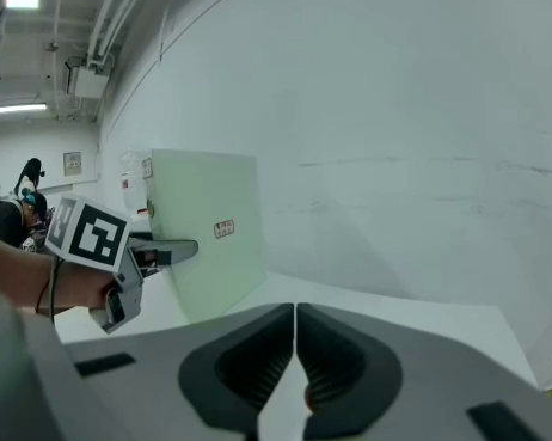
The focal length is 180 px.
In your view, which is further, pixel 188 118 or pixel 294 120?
pixel 188 118

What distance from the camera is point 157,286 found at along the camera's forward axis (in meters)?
0.478

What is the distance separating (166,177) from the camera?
248mm

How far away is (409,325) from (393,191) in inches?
13.65

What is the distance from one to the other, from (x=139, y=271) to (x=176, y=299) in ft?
0.328

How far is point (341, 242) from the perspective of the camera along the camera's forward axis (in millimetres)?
567

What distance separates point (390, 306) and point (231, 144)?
2.652 feet

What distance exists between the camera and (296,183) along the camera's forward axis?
0.612m

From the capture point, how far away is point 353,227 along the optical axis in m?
0.535

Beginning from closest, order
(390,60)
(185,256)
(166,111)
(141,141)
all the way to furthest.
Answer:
(185,256), (390,60), (166,111), (141,141)

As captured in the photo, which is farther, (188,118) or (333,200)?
(188,118)

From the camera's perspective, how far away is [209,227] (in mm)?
330

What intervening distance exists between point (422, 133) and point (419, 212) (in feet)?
0.719

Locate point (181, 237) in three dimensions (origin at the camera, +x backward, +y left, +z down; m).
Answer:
(-0.283, 0.158, 0.028)

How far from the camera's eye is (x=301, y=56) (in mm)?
491

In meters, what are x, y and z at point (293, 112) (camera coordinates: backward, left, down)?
(-0.561, -0.055, -0.371)

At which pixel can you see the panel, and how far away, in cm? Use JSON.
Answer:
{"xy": [210, 226], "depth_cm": 33.3}

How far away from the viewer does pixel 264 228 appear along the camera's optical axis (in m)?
0.740
